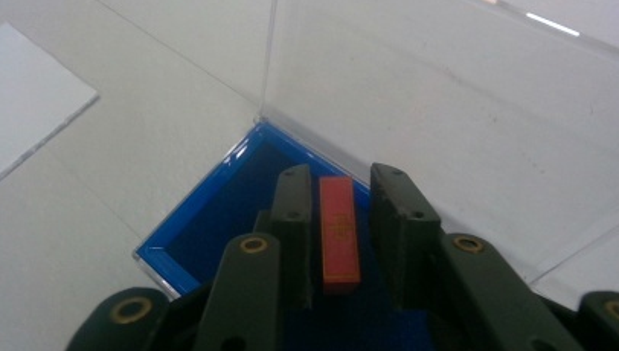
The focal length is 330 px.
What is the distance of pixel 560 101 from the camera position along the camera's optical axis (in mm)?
179

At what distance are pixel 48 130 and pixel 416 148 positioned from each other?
20.5cm

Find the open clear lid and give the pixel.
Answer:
[445,89]

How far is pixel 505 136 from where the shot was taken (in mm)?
171

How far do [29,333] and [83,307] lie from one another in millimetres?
23

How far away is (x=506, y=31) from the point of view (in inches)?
7.91

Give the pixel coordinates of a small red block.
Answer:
(339,234)

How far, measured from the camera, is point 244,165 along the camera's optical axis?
0.154m

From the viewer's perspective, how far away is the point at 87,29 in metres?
0.220

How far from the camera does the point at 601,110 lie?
175 millimetres

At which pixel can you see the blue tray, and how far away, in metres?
(217, 220), 0.144 metres

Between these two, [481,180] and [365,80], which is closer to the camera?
[481,180]

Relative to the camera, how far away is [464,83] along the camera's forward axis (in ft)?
0.612

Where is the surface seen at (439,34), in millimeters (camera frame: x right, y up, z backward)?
(80, 87, -203)

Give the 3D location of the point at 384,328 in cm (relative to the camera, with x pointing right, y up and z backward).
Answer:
(2.8, -5.8, -12.4)

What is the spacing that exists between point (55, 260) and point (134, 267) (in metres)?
0.040

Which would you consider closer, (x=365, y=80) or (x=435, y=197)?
(x=435, y=197)

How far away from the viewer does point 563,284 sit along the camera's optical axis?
0.141 meters

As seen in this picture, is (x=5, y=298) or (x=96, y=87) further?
(x=96, y=87)

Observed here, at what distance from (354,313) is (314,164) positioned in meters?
0.065
